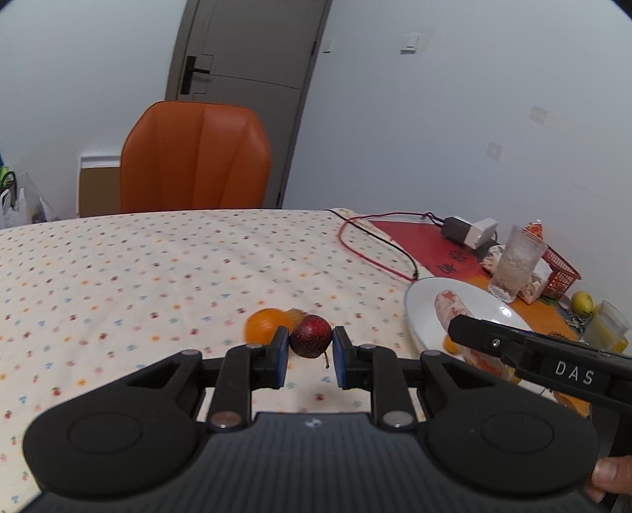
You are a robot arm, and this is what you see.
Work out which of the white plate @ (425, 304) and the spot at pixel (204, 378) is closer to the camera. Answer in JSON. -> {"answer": "spot at pixel (204, 378)"}
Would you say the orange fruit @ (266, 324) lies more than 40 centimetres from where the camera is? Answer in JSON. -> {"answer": false}
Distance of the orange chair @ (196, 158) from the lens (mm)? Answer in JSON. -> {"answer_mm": 865}
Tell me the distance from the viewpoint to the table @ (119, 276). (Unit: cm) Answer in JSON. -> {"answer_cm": 28.2}
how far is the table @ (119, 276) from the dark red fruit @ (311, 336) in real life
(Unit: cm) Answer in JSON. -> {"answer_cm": 25.9}
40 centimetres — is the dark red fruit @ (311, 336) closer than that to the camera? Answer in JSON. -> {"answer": true}
